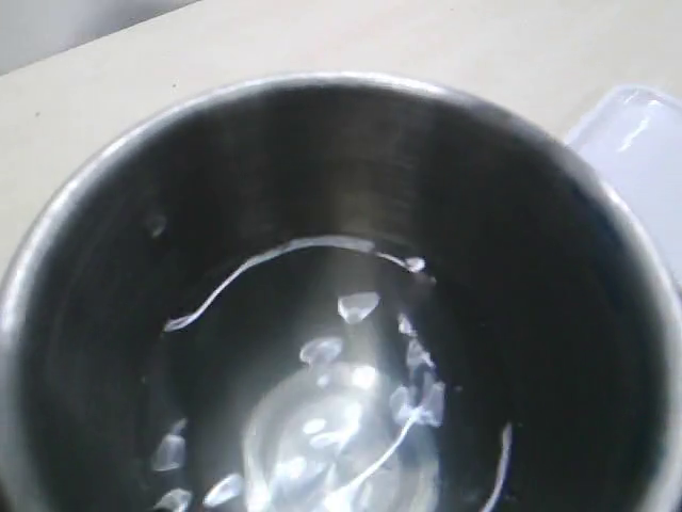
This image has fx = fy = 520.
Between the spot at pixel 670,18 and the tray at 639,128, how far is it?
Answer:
approximately 9 in
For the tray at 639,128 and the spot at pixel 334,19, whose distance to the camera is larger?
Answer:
the spot at pixel 334,19
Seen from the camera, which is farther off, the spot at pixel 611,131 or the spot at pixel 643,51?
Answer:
the spot at pixel 643,51
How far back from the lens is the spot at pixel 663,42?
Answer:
approximately 21 in
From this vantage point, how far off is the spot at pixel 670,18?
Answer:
approximately 22 in
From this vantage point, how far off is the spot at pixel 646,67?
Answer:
approximately 19 in
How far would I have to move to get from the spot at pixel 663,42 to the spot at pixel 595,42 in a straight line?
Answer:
approximately 3 in
